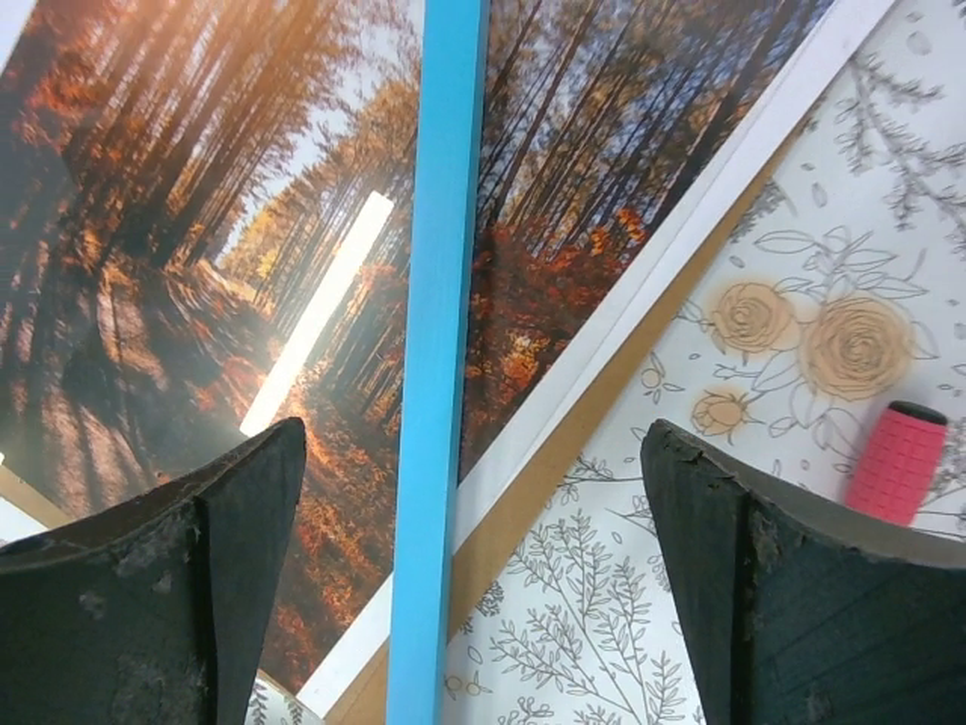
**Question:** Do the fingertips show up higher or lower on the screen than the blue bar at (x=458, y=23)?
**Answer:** lower

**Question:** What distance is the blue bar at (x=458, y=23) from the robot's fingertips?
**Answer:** 145 mm

